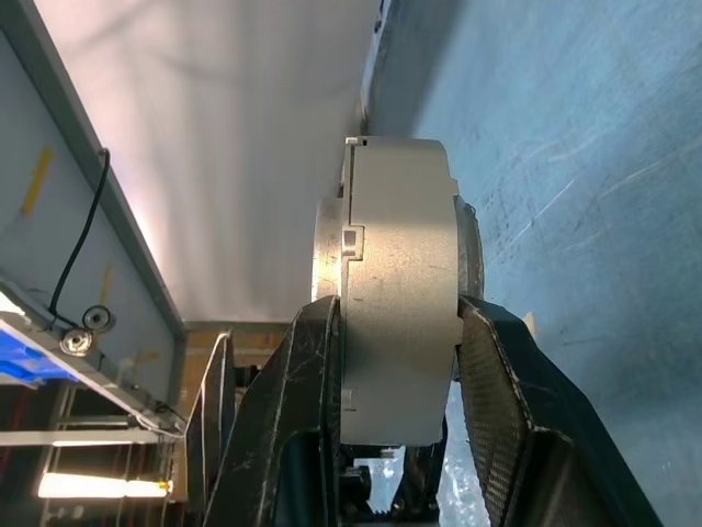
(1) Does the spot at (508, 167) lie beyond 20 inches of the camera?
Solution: No.
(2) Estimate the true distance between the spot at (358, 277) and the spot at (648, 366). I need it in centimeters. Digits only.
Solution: 12.7
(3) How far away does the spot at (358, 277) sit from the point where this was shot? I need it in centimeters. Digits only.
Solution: 9.2
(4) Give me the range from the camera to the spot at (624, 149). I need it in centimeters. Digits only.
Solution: 17.0
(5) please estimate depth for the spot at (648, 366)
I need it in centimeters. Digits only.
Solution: 15.4
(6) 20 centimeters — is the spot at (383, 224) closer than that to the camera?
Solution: Yes.
